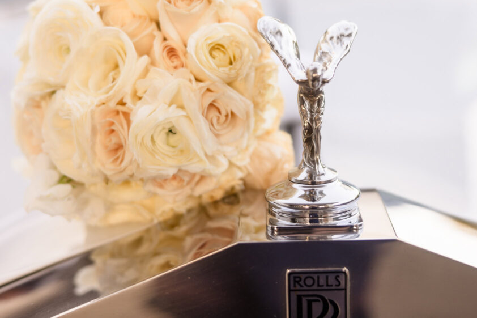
> Does the width of the white rose at pixel (170, 131) exceed 10 centimeters?
No
> Compare the real-world size of the winged figurine and the round chrome pedestal. Which is larger? Reply in plain English.
That would be the winged figurine.
> How far is the silver statuette from me, looking through this camera? Reply in plain English.
Roughly 58.4 centimeters from the viewpoint.
> What distance is the round chrome pedestal from the camera at? Reply in plain English.
56.9 centimeters, roughly.
